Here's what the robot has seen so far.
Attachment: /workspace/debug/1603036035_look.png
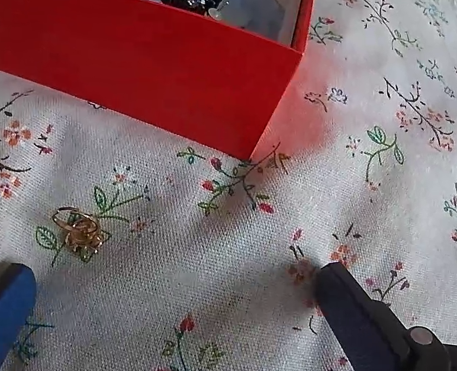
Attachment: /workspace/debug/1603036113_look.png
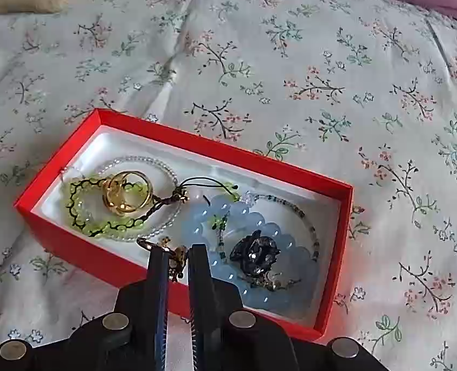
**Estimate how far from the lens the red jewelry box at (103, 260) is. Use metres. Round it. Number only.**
0.17

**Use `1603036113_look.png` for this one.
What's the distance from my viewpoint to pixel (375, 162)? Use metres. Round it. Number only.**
0.27

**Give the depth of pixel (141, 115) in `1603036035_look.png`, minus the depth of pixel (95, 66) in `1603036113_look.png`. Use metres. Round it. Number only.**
-0.21

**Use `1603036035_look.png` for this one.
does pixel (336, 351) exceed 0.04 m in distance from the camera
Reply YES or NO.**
YES

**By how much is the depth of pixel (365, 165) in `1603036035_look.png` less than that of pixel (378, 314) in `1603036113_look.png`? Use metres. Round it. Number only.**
0.06

